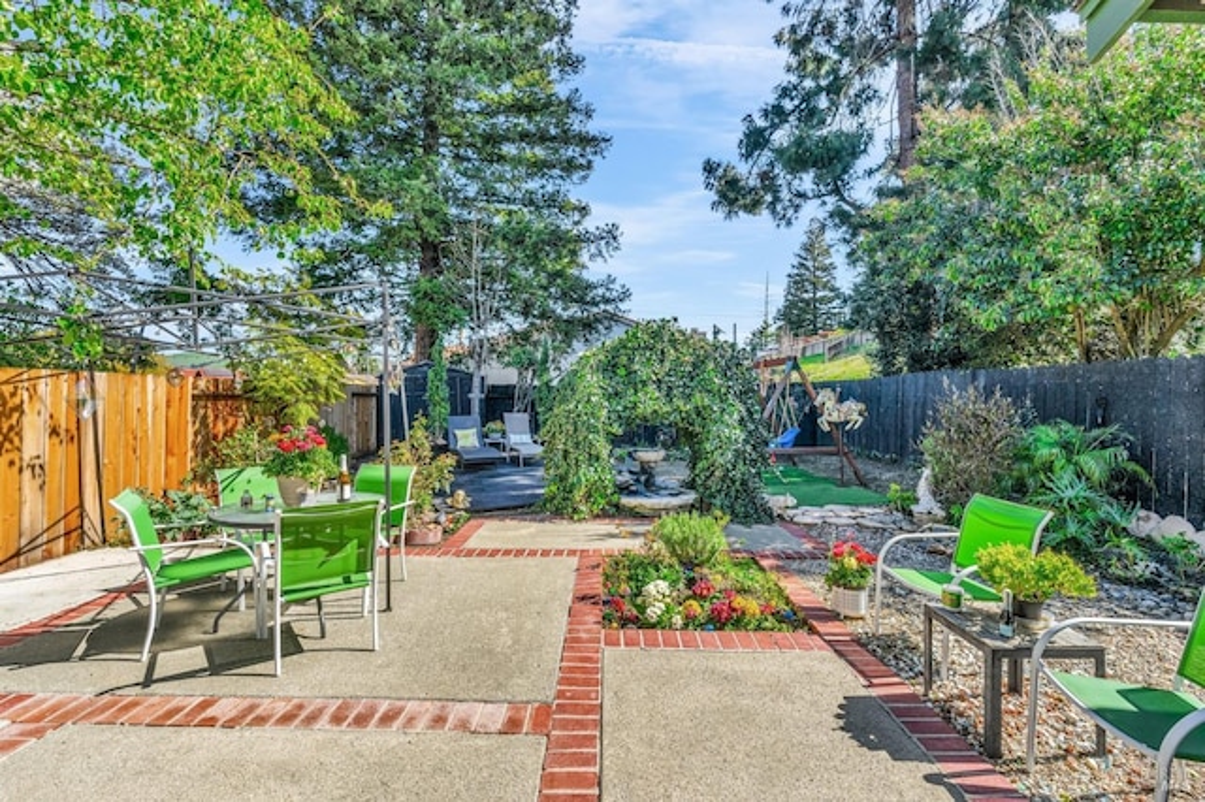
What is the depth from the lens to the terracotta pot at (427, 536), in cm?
568.4
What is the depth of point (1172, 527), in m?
5.133
